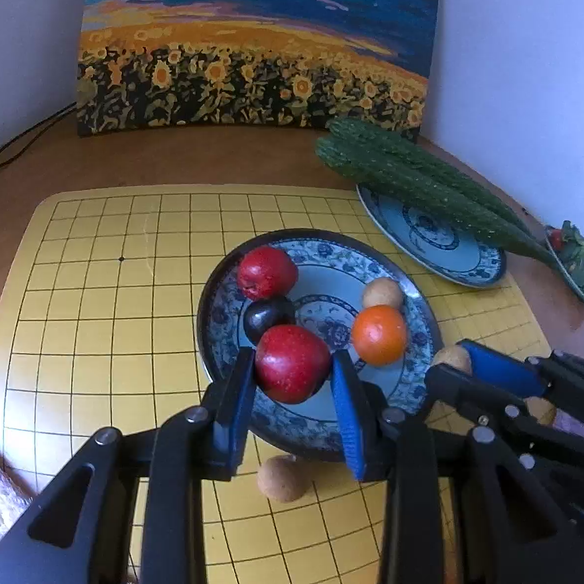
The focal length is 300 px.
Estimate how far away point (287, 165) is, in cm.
29.3
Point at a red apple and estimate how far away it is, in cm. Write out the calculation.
Position in the image: (293, 359)
Edges: (269, 397), (309, 331)
Size in the image = √((309 − 269)² + (397 − 331)²) = 77 px
True size ≈ 2.9 cm
Depth = focal length × true size / size in the image = 300 × 2.9 / 77 = 11.3 cm
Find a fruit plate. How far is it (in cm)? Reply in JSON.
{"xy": [334, 266], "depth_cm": 20.8}
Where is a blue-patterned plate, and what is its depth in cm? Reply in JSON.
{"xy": [450, 252], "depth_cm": 25.6}
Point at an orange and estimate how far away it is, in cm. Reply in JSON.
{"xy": [378, 335], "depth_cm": 14.9}
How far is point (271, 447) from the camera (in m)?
0.13
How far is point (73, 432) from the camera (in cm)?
10.7
